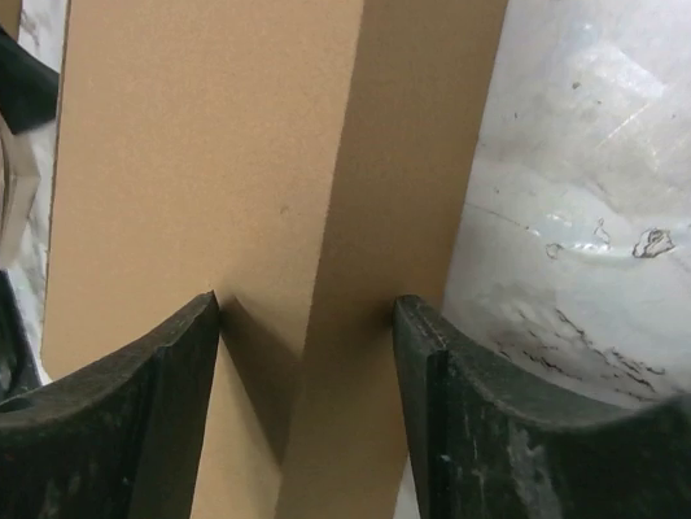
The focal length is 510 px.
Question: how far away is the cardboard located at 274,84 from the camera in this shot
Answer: 0.135 metres

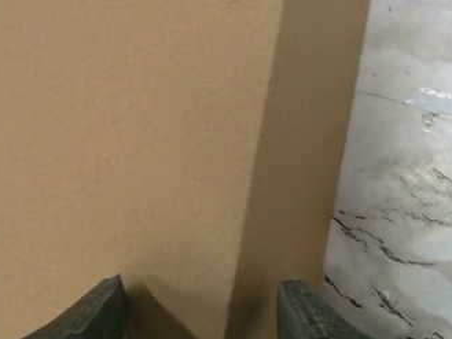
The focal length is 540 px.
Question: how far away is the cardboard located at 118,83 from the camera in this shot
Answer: 0.159 metres

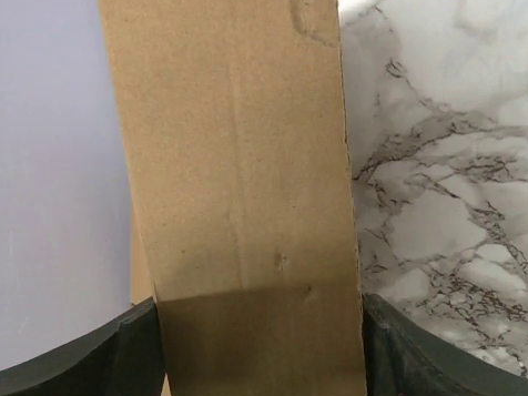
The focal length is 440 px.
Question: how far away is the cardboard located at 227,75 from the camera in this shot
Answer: 0.109 metres

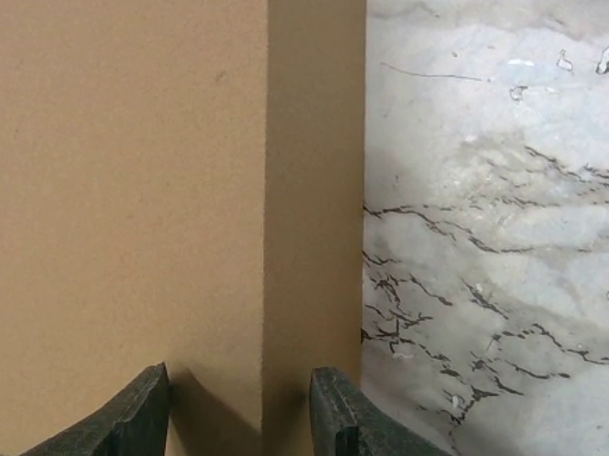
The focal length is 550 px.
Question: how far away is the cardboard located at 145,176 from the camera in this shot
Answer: 0.161 metres

